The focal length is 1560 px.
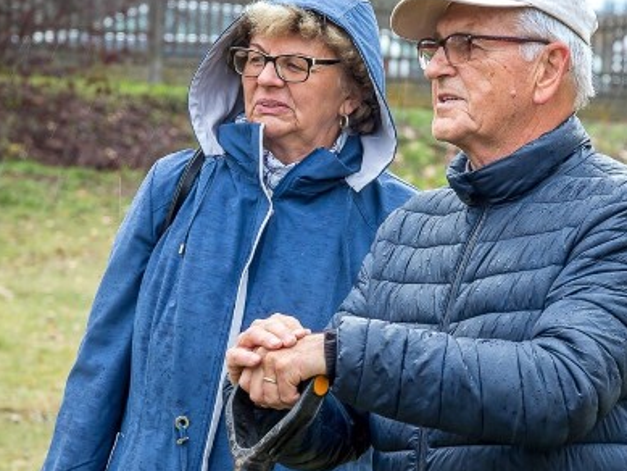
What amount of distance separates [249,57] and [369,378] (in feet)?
4.20

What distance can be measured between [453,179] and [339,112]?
78 cm

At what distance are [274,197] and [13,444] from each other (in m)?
5.57

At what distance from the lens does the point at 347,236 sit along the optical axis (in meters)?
3.43

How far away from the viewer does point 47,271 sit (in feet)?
44.9

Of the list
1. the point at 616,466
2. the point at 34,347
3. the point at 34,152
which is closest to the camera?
the point at 616,466

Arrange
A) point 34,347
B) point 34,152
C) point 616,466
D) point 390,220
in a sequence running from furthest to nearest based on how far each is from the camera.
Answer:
point 34,152
point 34,347
point 390,220
point 616,466

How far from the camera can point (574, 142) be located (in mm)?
2759

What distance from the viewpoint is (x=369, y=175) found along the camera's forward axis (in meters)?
3.46

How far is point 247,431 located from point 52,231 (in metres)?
13.0

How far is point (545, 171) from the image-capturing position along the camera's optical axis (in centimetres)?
273

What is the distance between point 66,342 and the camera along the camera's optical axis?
11192 millimetres

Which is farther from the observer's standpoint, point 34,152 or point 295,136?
point 34,152

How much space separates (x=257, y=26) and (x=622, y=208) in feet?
3.91

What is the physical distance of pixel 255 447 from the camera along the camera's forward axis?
2654 mm

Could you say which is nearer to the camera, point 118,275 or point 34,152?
point 118,275

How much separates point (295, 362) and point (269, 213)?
2.96ft

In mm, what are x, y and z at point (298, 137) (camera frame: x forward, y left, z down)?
(3472, 31, -215)

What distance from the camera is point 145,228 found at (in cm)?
342

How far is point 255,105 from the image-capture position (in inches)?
136

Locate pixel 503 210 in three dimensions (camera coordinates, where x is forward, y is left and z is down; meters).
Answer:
(2.75, -0.34, -0.04)

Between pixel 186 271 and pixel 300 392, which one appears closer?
pixel 300 392

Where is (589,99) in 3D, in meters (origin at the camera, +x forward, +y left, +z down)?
(2.97, -0.52, -0.26)
